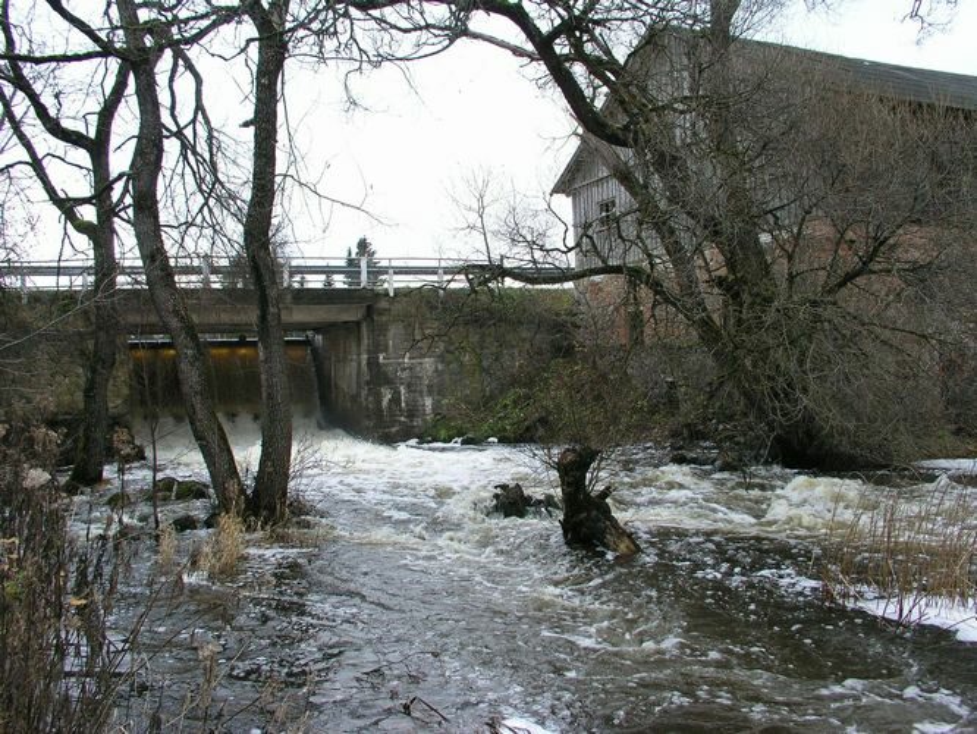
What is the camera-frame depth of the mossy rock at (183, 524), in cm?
975.8
